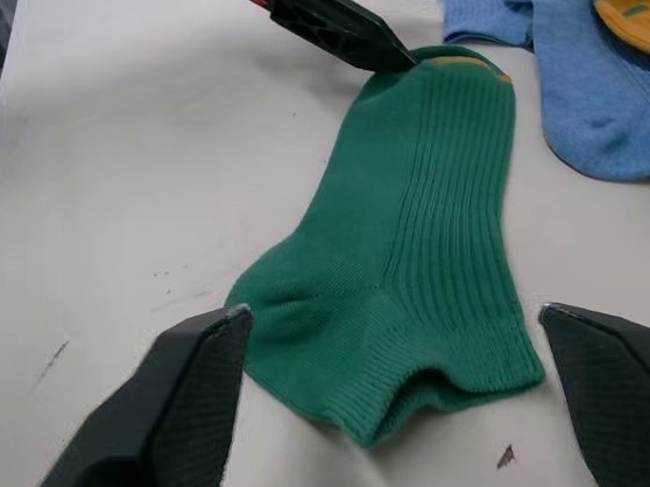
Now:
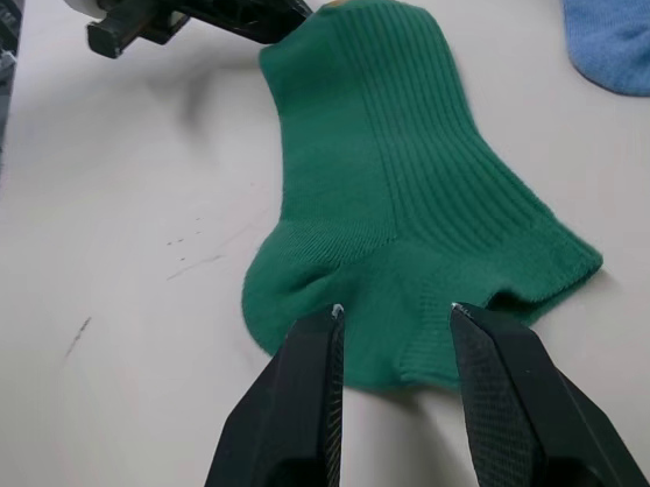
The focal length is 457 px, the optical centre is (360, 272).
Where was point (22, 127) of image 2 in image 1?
[5, 139]
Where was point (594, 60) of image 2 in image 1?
[566, 143]
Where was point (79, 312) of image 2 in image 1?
[54, 338]
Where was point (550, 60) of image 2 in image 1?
[527, 136]
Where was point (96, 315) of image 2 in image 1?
[71, 342]
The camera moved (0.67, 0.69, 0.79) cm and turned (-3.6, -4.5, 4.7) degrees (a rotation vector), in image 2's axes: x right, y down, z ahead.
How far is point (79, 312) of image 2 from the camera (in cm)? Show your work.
Match in image 1: (54, 338)
Lens distortion: small
With the camera's turn undone = (54, 338) rotated by (3.6, 4.5, -4.7) degrees = (111, 329)
Disparity in x = 111 - 79 = 32 px
Pixels from centre = 111 - 360 = -249 px
Depth = (focal length * move right - pixels from centre * move ahead) / disparity = (457 * 0.67 - (-249) * 0.79) / 32 = (306.19 - (-196.71)) / 32 = 502.9 / 32 = 15.7 cm
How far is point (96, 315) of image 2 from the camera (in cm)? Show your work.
Match in image 1: (71, 342)
Lens distortion: small
With the camera's turn undone = (71, 342) rotated by (3.6, 4.5, -4.7) degrees = (126, 331)
Disparity in x = 126 - 96 = 30 px
Pixels from centre = 126 - 360 = -234 px
Depth = (focal length * move right - pixels from centre * move ahead) / disparity = (457 * 0.67 - (-234) * 0.79) / 30 = (306.19 - (-184.86)) / 30 = 491.05 / 30 = 16.4 cm
